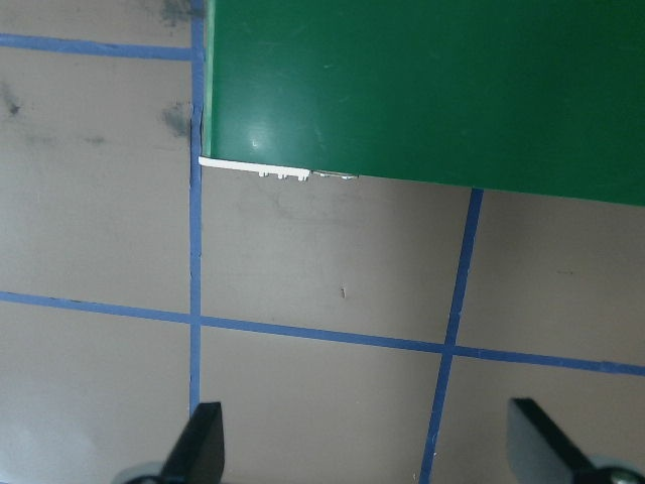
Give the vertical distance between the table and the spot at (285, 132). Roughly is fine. 3 in
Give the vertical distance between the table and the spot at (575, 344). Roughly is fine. 0 in
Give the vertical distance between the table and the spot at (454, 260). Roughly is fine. 0 in
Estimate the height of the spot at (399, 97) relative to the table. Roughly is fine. 3 in
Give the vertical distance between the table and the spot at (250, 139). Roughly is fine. 3 in
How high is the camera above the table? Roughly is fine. 16 in
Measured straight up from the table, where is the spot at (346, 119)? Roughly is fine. 3 in
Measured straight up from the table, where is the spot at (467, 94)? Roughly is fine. 3 in
